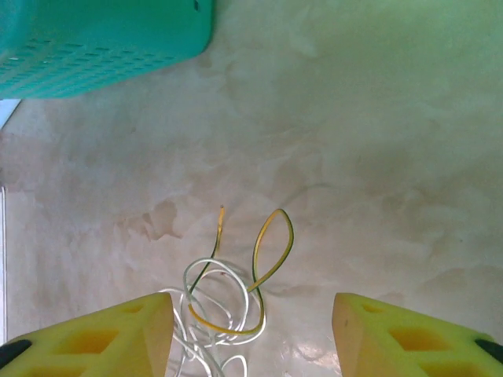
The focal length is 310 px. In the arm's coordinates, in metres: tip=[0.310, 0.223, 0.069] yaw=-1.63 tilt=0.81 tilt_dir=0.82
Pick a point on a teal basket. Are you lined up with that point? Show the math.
Teal basket: pixel (65, 47)
Going straight down, the gripper lands at: (335, 272)
Error right in the image ≈ -0.091 m
Error up in the image ≈ 0.102 m
Image right, in the arm's axes = (cos(yaw), sin(yaw)) = (cos(-1.63), sin(-1.63)) = (-0.059, -0.998)
Image up, in the arm's axes = (-sin(yaw), cos(yaw)) = (0.998, -0.059)
Move = error right × image right + error up × image up = -0.091 × (-0.059, -0.998) + 0.102 × (0.998, -0.059) = (0.107, 0.085) m
Goal = tip + move = (0.310, 0.223) + (0.107, 0.085) = (0.417, 0.308) m
Distance to move = √(0.107² + 0.085²) = 0.137 m
Lined up (within 0.02 m)? 0.137 ≥ 0.02, so no
